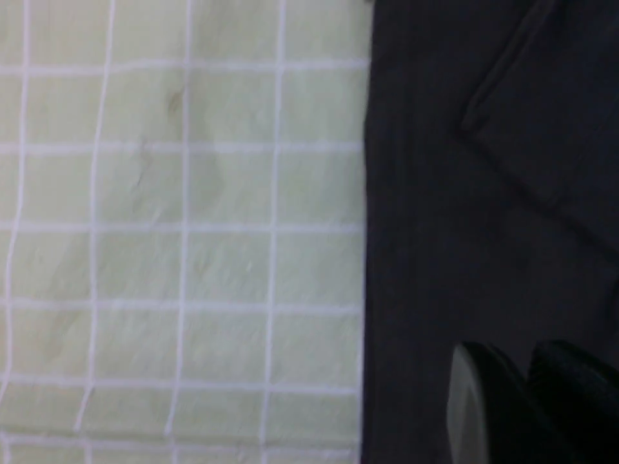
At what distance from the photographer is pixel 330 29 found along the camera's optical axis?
29.4 cm

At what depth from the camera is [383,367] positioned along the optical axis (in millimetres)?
294

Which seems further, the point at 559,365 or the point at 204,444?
the point at 204,444

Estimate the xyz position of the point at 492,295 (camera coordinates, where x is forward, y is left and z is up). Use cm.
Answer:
(29.0, -8.9, -3.1)

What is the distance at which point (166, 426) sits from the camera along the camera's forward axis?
0.304 meters

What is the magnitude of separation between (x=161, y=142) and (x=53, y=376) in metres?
0.138

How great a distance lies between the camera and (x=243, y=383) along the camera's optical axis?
0.301 metres

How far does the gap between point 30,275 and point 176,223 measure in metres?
0.085

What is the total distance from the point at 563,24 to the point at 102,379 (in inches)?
11.40

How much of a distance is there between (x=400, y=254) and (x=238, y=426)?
122 mm

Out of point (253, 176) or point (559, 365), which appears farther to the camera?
point (253, 176)

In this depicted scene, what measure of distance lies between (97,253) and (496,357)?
246 millimetres

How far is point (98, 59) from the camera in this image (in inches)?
11.94

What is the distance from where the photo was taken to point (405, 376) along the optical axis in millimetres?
293

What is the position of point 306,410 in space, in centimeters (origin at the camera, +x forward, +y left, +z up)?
(29.8, 0.2, -9.2)

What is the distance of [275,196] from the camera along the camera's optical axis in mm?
299

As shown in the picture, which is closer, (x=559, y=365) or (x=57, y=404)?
(x=559, y=365)

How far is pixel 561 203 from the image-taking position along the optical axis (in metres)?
0.284

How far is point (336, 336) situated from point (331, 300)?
0.060 feet

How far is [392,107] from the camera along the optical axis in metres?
0.292

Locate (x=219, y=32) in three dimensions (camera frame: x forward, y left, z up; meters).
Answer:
(0.296, 0.046, 0.101)
